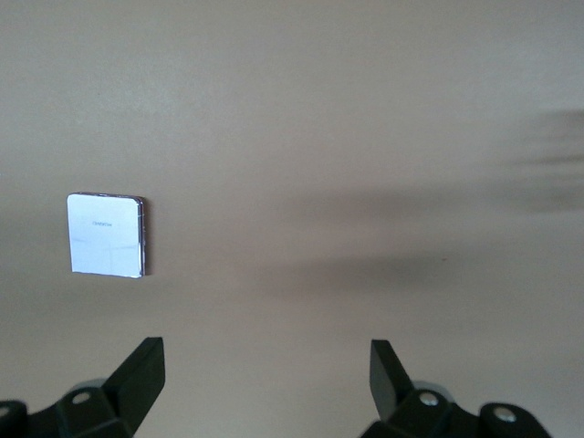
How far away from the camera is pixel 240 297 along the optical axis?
39.2 centimetres

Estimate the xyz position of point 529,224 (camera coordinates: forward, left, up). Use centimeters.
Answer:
(37.6, -25.3, -0.5)

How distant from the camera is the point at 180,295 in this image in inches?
15.40

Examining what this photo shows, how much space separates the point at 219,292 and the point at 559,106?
15.77 inches

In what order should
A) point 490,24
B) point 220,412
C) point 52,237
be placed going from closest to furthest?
point 490,24 → point 52,237 → point 220,412

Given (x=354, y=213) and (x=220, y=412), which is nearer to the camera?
(x=354, y=213)

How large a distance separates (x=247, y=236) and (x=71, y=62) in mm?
241

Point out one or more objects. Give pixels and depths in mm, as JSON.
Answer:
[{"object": "phone", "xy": [107, 234], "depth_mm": 359}]

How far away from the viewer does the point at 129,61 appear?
0.339 meters

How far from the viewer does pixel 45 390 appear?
41.6 cm

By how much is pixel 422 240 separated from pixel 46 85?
0.414 meters

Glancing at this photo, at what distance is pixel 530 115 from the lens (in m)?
0.351

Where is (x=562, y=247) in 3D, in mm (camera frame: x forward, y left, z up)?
(382, -293, -30)

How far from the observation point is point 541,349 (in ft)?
1.338

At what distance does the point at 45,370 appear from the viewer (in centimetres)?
41.0

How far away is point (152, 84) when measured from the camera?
0.344 metres

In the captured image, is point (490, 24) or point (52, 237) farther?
point (52, 237)

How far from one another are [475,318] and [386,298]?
0.107 m
